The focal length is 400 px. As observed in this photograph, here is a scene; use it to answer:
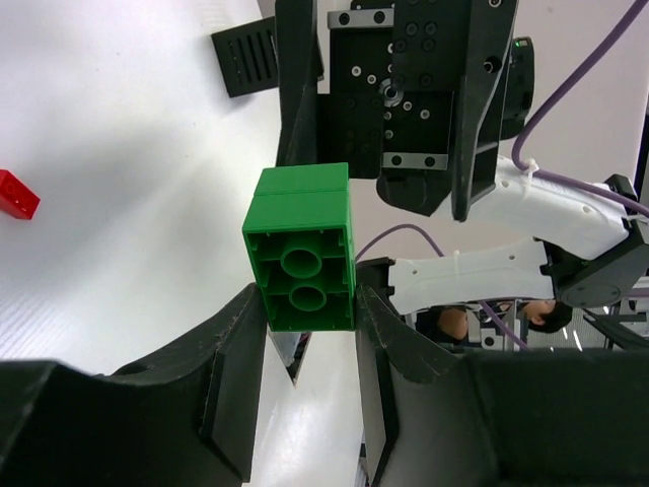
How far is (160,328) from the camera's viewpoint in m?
0.354

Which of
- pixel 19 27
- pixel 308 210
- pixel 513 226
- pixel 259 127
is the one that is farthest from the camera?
pixel 259 127

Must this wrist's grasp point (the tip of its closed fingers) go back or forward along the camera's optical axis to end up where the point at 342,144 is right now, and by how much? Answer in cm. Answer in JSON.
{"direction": "forward", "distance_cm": 9.2}

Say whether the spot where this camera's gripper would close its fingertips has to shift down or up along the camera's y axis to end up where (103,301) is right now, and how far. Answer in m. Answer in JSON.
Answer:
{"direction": "down", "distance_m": 0.026}

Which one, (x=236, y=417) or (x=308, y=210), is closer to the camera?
(x=236, y=417)

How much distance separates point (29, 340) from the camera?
9.77 inches

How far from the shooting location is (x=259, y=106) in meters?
0.577

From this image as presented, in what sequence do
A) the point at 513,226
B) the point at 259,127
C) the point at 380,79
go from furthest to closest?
1. the point at 259,127
2. the point at 513,226
3. the point at 380,79

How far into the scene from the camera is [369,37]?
228mm

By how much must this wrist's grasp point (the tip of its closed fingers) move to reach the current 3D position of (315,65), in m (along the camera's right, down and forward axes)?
(0.000, -0.115, 0.065)

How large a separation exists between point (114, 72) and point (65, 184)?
0.371ft

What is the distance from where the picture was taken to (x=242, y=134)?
52.4cm

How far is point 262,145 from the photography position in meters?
0.573

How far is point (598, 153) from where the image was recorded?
0.677 metres

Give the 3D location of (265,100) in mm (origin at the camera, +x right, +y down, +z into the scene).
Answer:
(-95, -215, 597)

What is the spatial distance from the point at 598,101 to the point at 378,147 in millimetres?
591

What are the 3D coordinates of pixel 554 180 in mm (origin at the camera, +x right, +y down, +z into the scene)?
(210, -59, 367)

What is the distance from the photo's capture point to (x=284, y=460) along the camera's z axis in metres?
0.543

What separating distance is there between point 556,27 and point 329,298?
66.0 cm

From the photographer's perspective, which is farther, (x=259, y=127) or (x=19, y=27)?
(x=259, y=127)

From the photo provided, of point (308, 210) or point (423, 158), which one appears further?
point (423, 158)

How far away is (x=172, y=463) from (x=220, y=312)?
5.3 centimetres

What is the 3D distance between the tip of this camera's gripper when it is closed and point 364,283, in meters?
0.404

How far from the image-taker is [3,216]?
24.0 centimetres

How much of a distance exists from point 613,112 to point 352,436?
77.4 cm

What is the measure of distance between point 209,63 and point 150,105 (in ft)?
0.426

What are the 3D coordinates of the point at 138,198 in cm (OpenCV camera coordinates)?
(-16.5, -3.9, 34.3)
